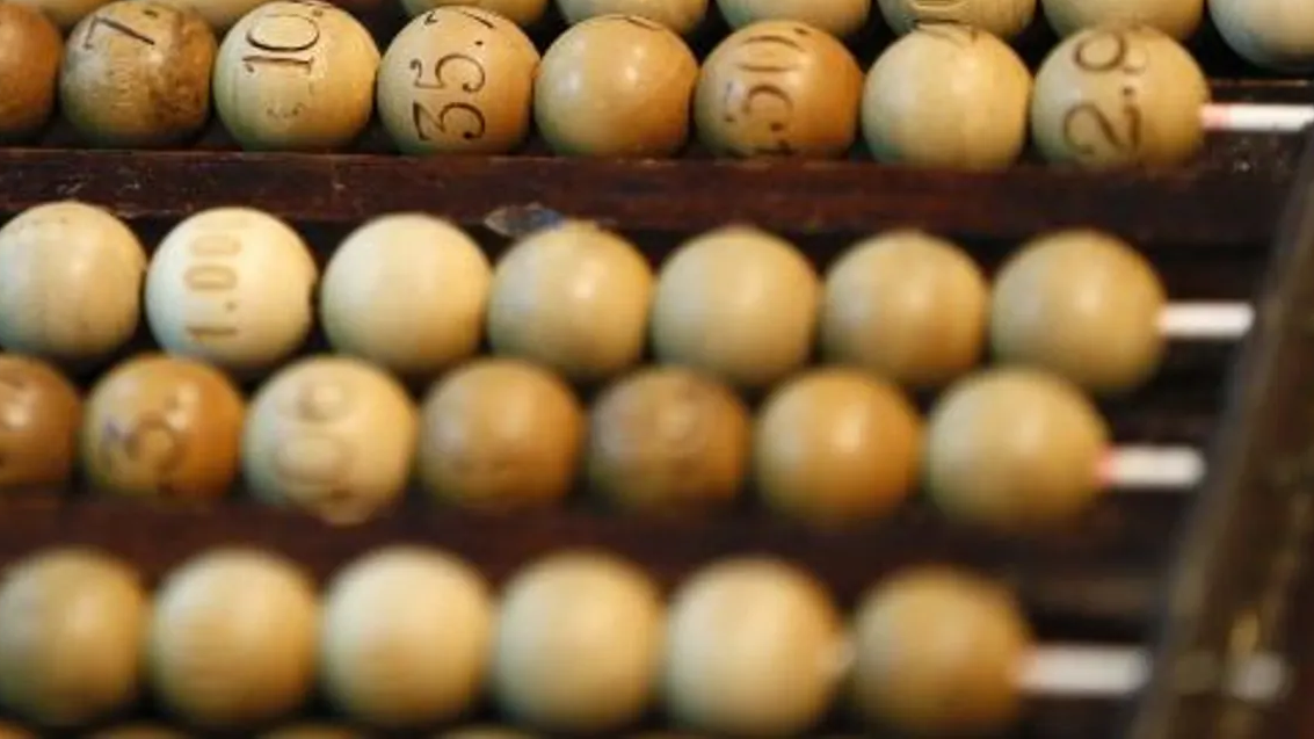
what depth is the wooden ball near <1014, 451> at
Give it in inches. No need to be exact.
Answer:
Roughly 21 inches.
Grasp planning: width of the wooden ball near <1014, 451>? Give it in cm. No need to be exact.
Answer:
About 2 centimetres.
